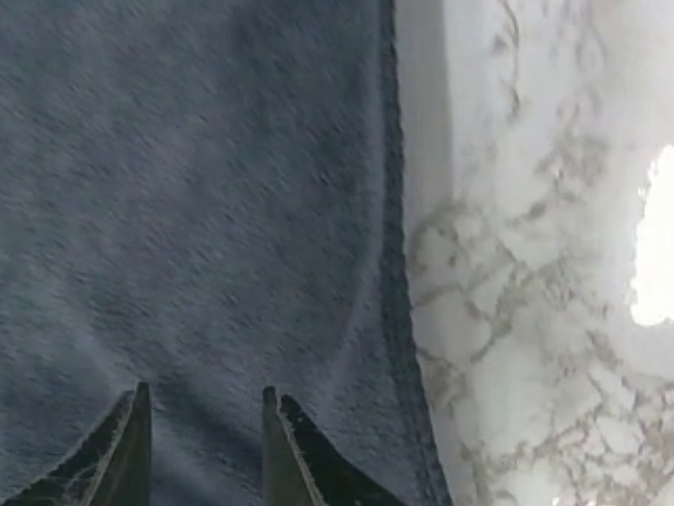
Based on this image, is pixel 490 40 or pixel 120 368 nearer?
pixel 490 40

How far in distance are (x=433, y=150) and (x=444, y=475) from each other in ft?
0.238

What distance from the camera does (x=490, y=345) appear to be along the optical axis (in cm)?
17.9

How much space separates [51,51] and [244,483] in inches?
4.37

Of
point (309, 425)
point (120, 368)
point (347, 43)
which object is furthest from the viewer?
point (120, 368)

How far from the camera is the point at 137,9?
175mm

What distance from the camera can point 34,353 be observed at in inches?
7.83

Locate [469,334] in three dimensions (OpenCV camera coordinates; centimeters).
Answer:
(2.8, 1.8, 18.0)

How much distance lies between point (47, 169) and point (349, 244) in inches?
2.94

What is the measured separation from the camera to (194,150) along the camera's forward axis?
178 millimetres

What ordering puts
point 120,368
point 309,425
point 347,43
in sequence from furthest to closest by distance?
point 120,368
point 347,43
point 309,425

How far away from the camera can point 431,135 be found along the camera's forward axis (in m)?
0.174

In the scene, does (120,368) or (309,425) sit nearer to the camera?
(309,425)

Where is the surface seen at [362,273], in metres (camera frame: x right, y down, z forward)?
(0.005, 0.005, 0.176)

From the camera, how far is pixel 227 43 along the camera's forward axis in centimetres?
17.1

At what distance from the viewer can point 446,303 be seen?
18.0 cm

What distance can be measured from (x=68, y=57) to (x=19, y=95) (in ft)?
0.053

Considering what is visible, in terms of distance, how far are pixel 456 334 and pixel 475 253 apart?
18 mm

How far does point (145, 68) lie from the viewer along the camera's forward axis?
0.177 metres

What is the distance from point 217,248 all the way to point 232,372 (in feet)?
0.096

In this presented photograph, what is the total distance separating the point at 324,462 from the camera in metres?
0.107

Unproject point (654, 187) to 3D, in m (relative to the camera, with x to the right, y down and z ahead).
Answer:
(0.059, -0.012, 0.165)

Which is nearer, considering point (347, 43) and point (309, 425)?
point (309, 425)
